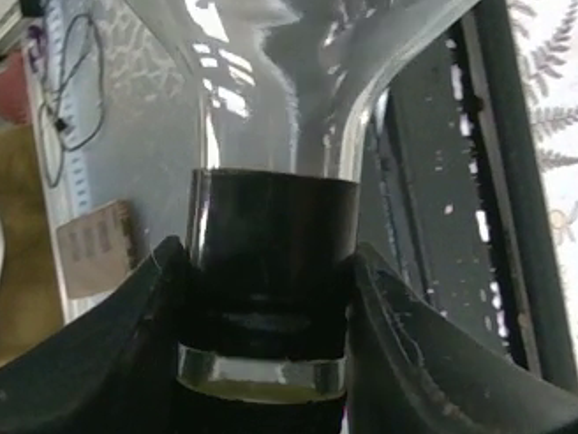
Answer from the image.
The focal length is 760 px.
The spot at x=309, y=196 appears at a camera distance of 12.6 centimeters.
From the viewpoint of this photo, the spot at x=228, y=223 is 12.5 centimeters away.
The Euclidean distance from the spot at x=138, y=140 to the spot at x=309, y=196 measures 53.7 centimeters.
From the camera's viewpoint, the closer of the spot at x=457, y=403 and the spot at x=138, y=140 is the spot at x=457, y=403.
